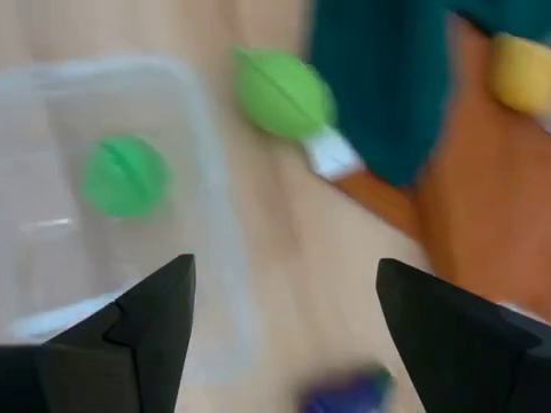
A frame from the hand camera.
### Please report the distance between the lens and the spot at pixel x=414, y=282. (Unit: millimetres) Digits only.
91

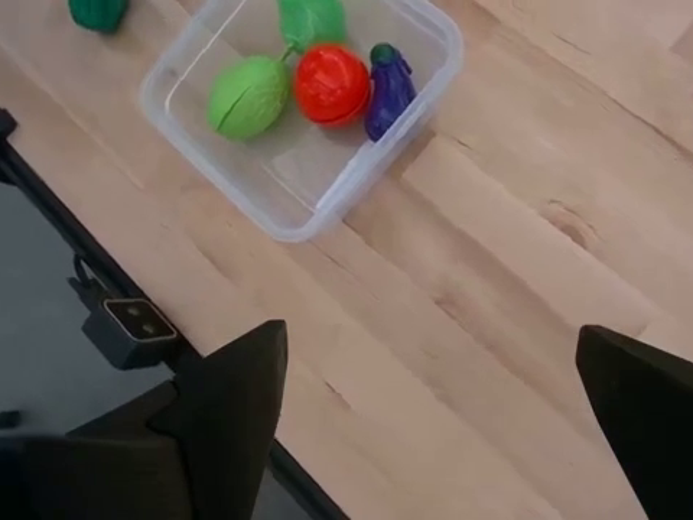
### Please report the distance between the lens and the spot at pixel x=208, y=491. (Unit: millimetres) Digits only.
69

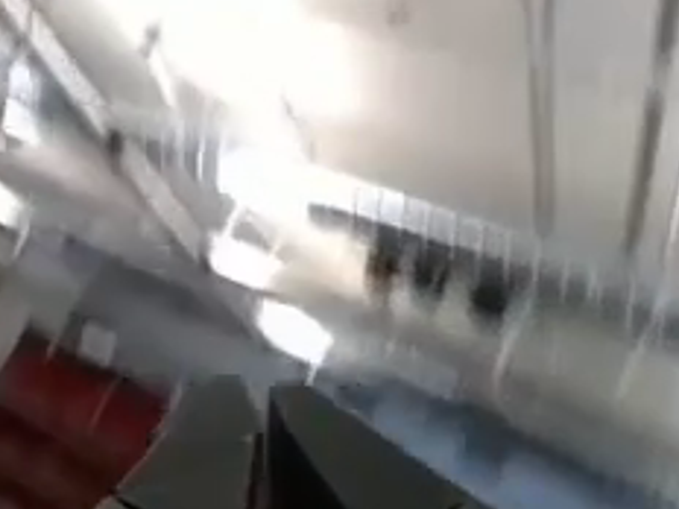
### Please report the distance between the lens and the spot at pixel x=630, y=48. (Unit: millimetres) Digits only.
2206

